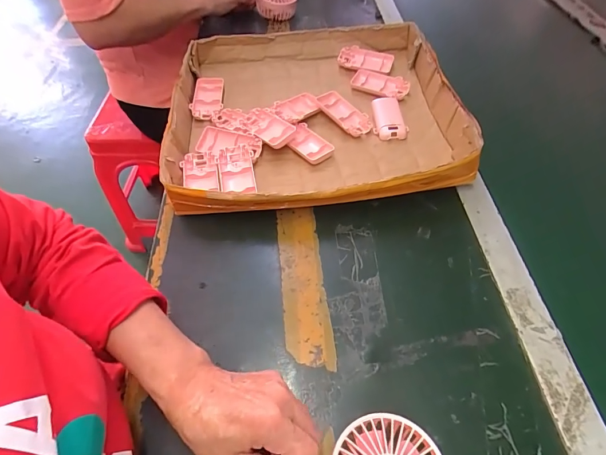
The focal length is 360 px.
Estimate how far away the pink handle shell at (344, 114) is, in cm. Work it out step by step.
Opposite edges: (319, 95), (368, 132)
Real size ≈ 9.6 cm
Size in pixels = √((368 − 319)² + (132 − 95)²) = 61 px
Distance = focal length × real size ÷ size in pixels = 360 × 9.6 ÷ 61 = 56.7 cm
